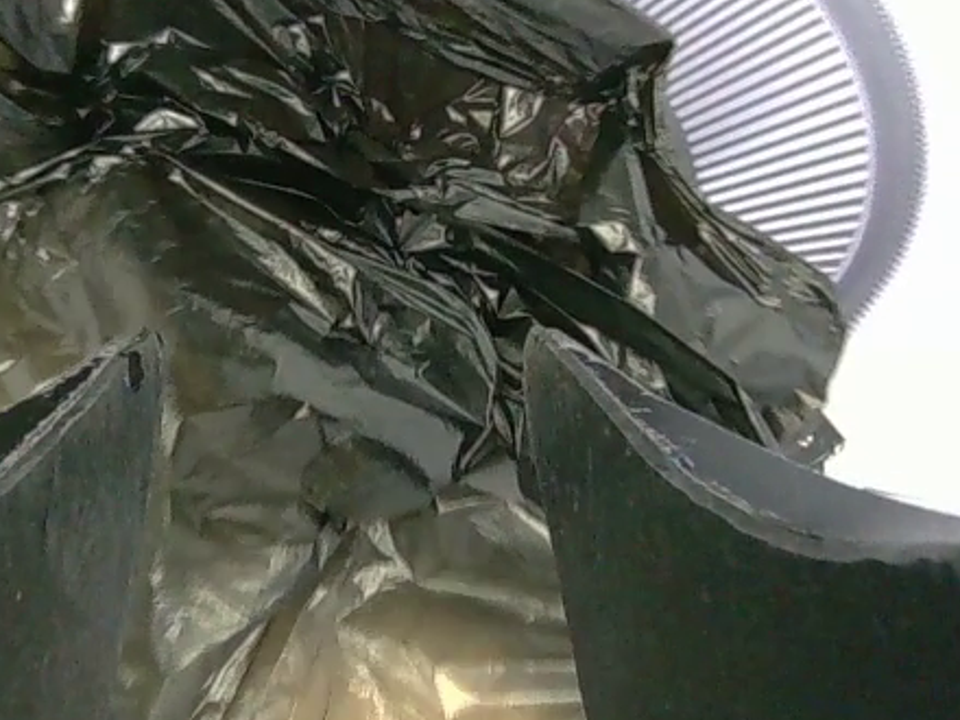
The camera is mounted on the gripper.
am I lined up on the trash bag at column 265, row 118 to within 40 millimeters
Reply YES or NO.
YES

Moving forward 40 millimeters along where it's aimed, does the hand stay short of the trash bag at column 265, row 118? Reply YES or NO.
YES

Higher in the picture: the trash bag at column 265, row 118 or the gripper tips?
the trash bag at column 265, row 118

